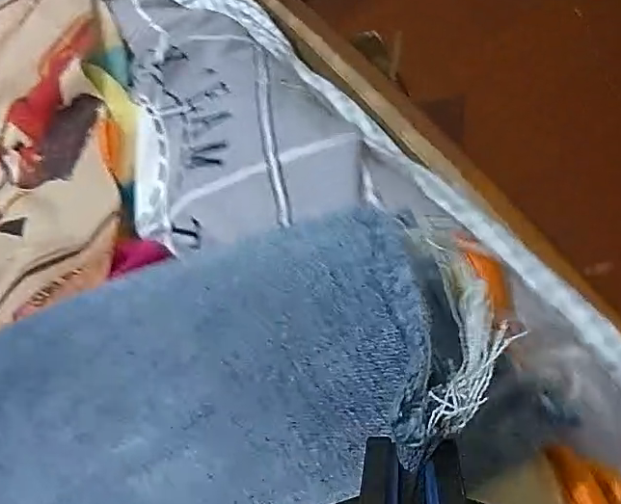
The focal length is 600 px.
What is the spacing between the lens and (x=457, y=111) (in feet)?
3.27

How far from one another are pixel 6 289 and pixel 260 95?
7.86 inches

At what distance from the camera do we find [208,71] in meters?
0.40

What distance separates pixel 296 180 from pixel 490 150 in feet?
2.23

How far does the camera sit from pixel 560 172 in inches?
32.09

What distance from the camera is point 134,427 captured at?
17.8 centimetres

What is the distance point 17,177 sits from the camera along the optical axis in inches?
17.41

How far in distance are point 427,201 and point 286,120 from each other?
10.2 cm

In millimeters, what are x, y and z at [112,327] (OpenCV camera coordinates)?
(-69, 25, 199)

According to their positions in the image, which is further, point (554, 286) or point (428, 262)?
point (554, 286)

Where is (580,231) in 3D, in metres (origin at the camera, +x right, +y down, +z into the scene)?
(0.361, -0.033, 0.746)

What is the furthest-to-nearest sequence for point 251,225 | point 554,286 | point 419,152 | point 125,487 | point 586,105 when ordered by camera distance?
point 586,105
point 419,152
point 251,225
point 554,286
point 125,487

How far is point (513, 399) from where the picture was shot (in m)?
0.14

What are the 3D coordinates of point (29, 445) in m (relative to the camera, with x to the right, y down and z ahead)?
(-0.105, 0.067, 0.194)

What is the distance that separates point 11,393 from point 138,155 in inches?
7.99

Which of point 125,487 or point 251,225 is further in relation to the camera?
point 251,225

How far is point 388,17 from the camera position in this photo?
129.1 cm

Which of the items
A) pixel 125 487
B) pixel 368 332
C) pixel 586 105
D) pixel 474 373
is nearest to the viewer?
pixel 474 373

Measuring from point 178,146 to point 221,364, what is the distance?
8.88 inches

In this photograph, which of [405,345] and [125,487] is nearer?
[405,345]

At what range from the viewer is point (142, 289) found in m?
0.20

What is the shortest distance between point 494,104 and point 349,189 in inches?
30.21

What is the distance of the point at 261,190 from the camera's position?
0.31 metres
